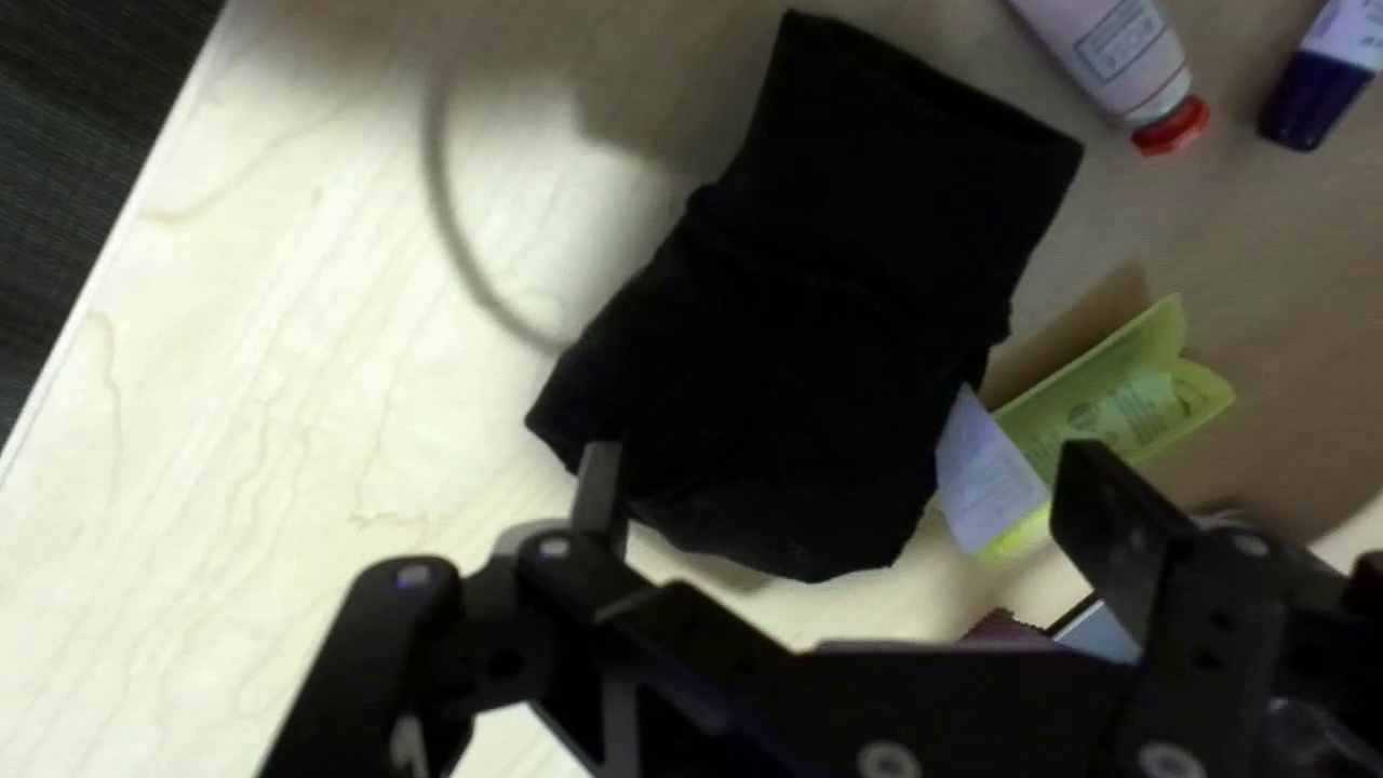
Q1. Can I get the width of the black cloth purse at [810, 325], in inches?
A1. I'd put it at 3.0 in.

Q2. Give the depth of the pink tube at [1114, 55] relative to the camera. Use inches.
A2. Roughly 6.9 in from the viewpoint.

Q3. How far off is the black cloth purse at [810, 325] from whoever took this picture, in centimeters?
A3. Maybe 17.7 cm.

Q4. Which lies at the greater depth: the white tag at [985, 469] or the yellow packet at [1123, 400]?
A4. My answer is the yellow packet.

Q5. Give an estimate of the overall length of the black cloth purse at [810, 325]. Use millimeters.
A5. Around 129 mm long.

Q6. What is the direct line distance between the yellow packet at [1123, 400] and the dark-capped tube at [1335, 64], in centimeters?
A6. Around 9.6 cm, point to point.

